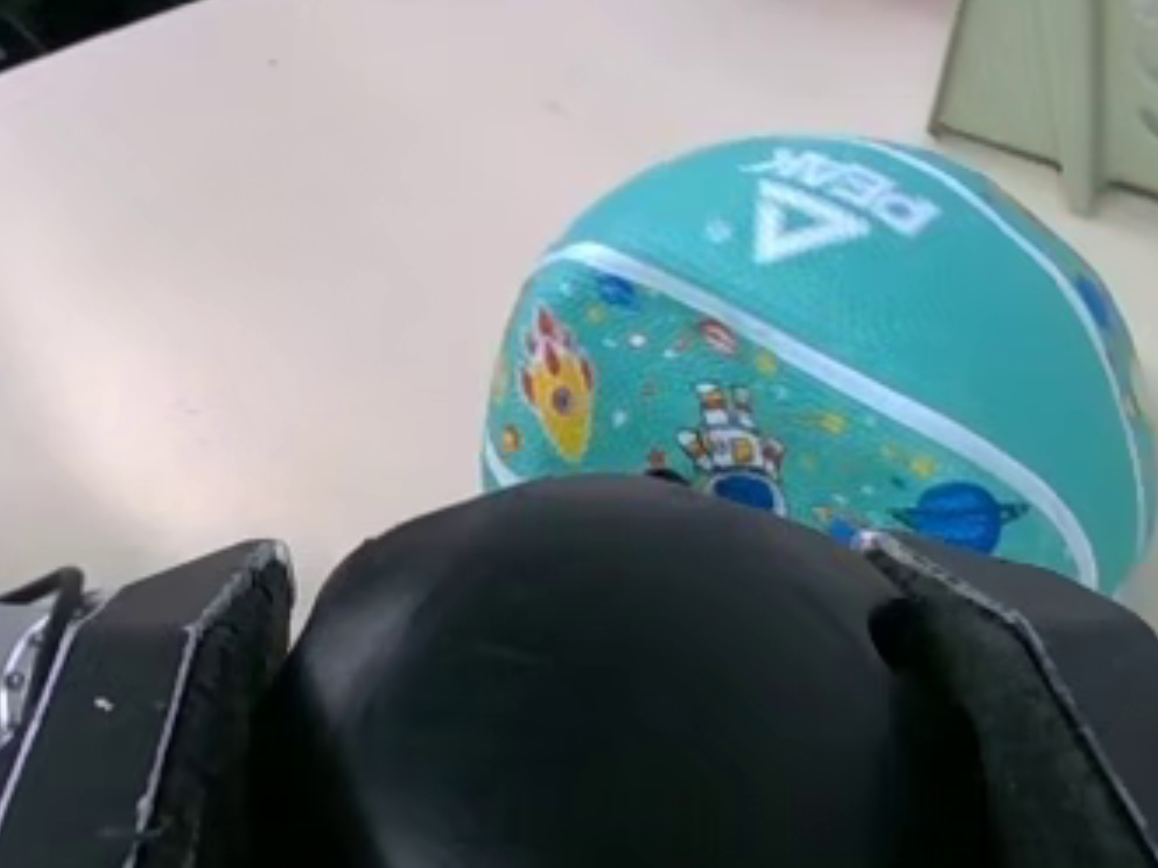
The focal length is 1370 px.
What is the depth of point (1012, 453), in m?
0.291
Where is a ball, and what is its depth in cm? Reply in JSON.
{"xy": [827, 330], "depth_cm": 29.7}
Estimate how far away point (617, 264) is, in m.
0.324
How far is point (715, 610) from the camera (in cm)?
8.2
